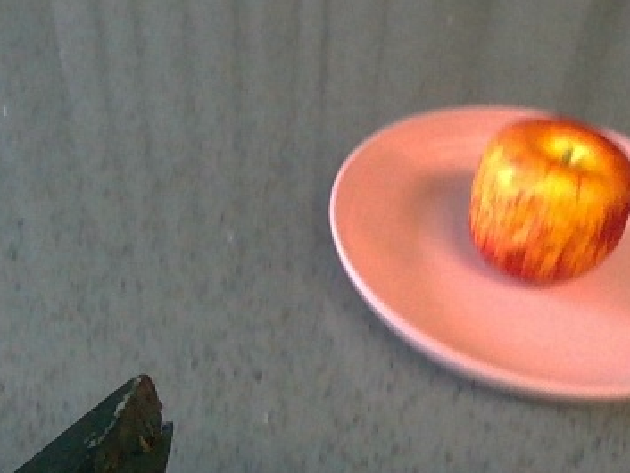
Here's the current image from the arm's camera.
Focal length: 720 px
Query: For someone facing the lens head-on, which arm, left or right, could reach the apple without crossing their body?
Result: left
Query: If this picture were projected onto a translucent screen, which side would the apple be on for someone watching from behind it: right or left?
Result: left
